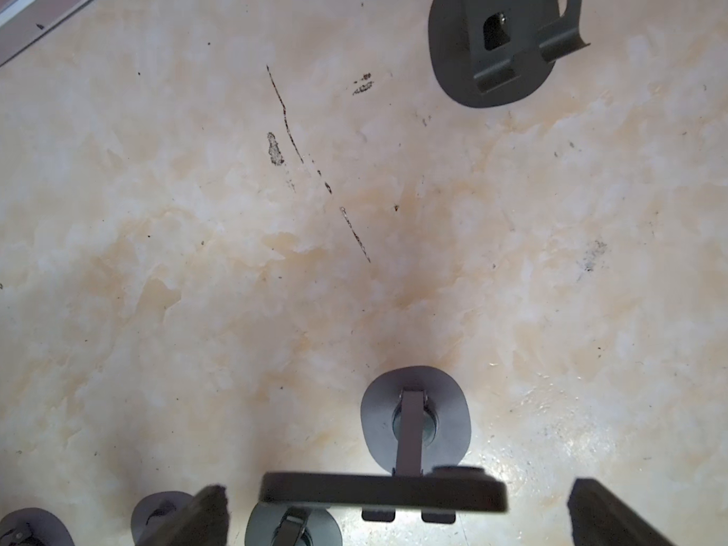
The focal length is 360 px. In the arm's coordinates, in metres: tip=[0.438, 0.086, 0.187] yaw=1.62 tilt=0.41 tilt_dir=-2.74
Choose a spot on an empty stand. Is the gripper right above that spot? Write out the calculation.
Empty stand: at (501, 54)
Where the gripper would land: (430, 361)
Error right in the picture: about 0.040 m
Error up in the picture: about 0.169 m
Picture right, in the arm's axes = (cos(yaw), sin(yaw)) = (cos(1.62), sin(1.62)) = (-0.049, 0.999)
Picture up, in the arm's axes = (-sin(yaw), cos(yaw)) = (-0.999, -0.049)
Move = error right * picture right + error up * picture up = 0.040 * (-0.049, 0.999) + 0.169 * (-0.999, -0.049) = (-0.171, 0.032) m
New position = tip + move = (0.438, 0.086) + (-0.171, 0.032) = (0.267, 0.118) m
Length of the move = sqrt((-0.171)^2 + 0.032^2) = 0.174 m
Lined up (within 0.02 m)? 0.174 >= 0.02, so no
